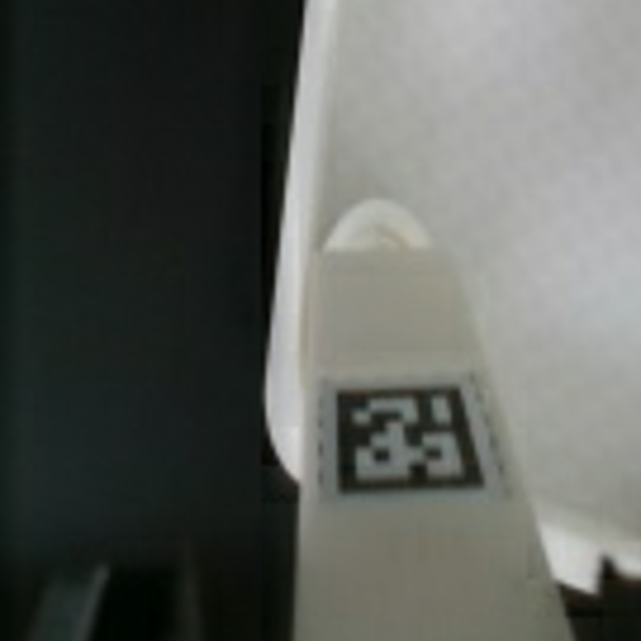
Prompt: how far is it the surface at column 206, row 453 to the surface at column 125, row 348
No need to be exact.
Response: 3 cm

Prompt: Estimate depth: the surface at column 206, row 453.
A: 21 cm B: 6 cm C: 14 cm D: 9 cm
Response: A

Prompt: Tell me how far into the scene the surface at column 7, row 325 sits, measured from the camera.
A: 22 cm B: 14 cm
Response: A

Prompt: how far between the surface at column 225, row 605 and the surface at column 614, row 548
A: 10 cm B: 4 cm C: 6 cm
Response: A

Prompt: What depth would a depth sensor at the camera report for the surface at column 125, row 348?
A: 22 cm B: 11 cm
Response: A

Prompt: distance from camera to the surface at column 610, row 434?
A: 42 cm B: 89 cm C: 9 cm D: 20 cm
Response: D

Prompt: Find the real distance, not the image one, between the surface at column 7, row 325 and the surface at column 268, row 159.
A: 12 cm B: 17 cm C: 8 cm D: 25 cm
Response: C

